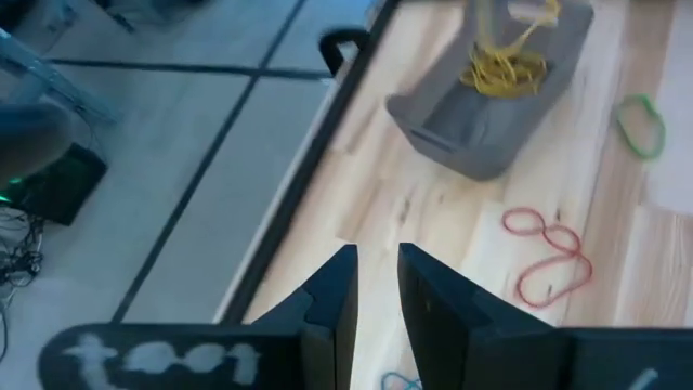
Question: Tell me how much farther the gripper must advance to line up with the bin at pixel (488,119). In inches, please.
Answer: 13.1 inches.

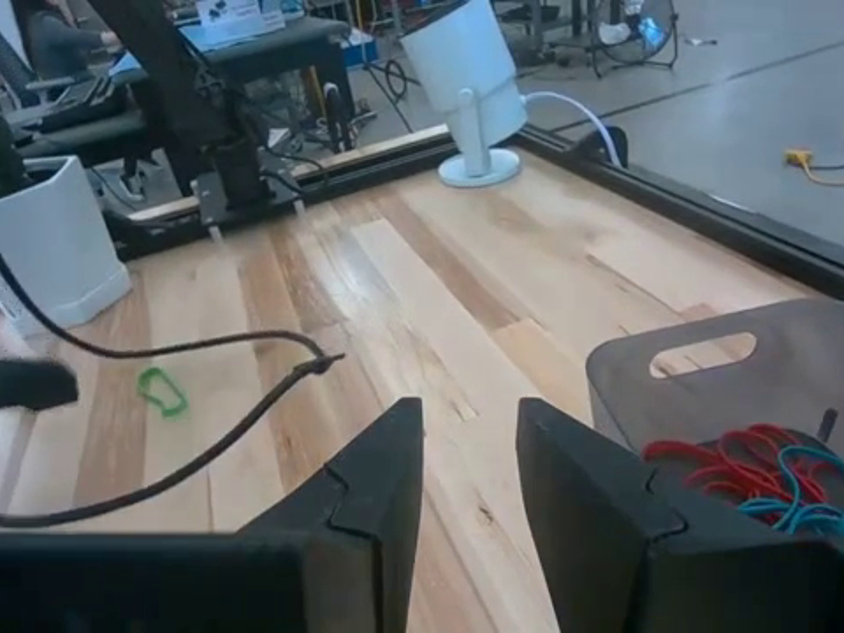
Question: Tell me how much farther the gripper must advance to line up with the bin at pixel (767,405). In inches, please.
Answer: 6.7 inches.

